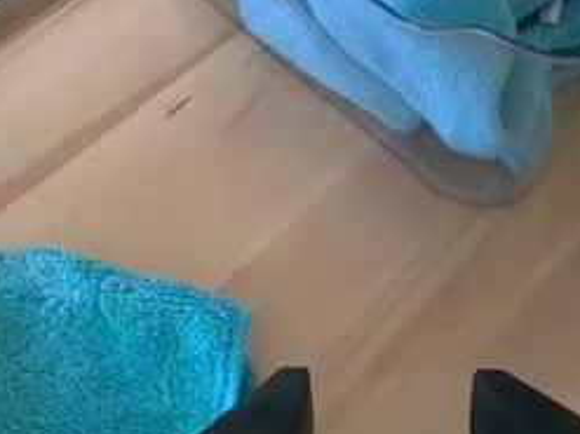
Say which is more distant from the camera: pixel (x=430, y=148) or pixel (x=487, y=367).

Pixel (x=430, y=148).

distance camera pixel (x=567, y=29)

Roughly 32.1 cm.

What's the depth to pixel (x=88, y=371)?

Roughly 27.0 cm.

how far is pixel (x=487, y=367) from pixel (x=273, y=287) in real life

Roughly 8.9 cm.

